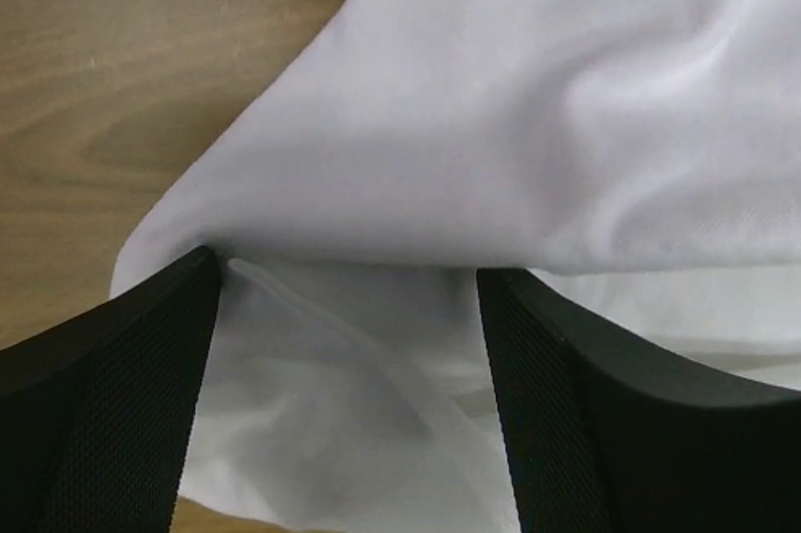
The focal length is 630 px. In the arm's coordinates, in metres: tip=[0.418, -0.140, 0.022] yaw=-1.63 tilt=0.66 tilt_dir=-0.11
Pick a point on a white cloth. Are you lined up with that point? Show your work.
White cloth: pixel (604, 73)
Going straight down, the gripper lands at: (343, 259)
Error right in the image ≈ 0.060 m
Error up in the image ≈ 0.044 m
Image right, in the arm's axes = (cos(yaw), sin(yaw)) = (cos(-1.63), sin(-1.63)) = (-0.059, -0.998)
Image up, in the arm's axes = (-sin(yaw), cos(yaw)) = (0.998, -0.059)
Move = error right × image right + error up × image up = 0.060 × (-0.059, -0.998) + 0.044 × (0.998, -0.059) = (0.040, -0.062) m
Goal = tip + move = (0.418, -0.140) + (0.040, -0.062) = (0.458, -0.202) m
Length of the move = √(0.040² + (-0.062)²) = 0.074 m
Lined up (within 0.02 m)? 0.074 ≥ 0.02, so no
